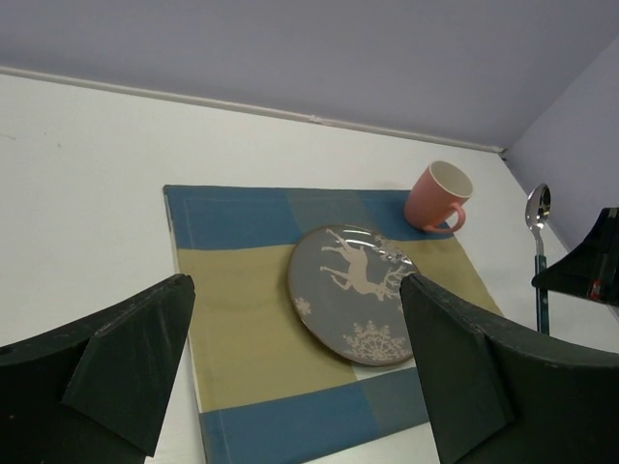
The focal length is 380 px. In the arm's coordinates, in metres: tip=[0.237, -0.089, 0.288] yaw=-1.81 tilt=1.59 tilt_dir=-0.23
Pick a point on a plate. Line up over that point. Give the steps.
Plate: at (346, 271)
Spot straight below the gripper: (208, 438)
Error right in the picture ≈ 0.152 m
Error up in the picture ≈ 0.221 m
Picture right, in the arm's axes = (cos(yaw), sin(yaw)) = (cos(-1.81), sin(-1.81)) = (-0.237, -0.972)
Picture up, in the arm's axes = (-sin(yaw), cos(yaw)) = (0.972, -0.237)
Move = error right × picture right + error up × picture up = 0.152 × (-0.237, -0.972) + 0.221 × (0.972, -0.237) = (0.179, -0.200) m
New position = tip + move = (0.237, -0.089) + (0.179, -0.200) = (0.416, -0.289) m
Distance to move = √(0.179² + (-0.200)²) = 0.268 m
Already lined up (within 0.02 m)? 0.268 ≥ 0.02, so no
